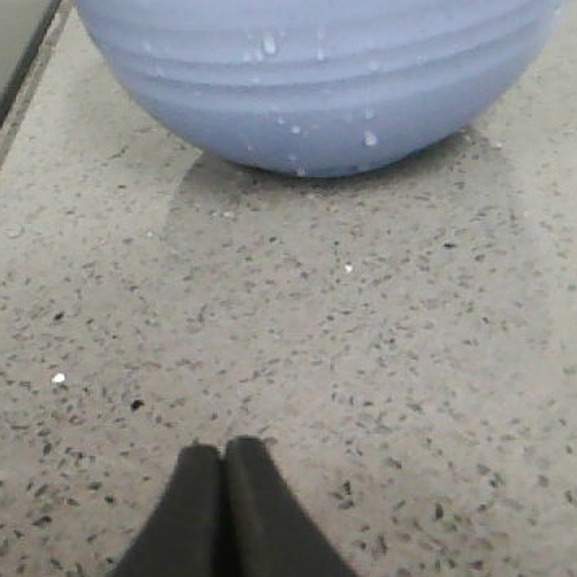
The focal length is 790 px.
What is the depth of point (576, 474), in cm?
14.7
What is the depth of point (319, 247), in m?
0.214
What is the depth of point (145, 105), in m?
0.223
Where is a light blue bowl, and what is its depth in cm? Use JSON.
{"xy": [303, 44], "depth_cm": 17.7}
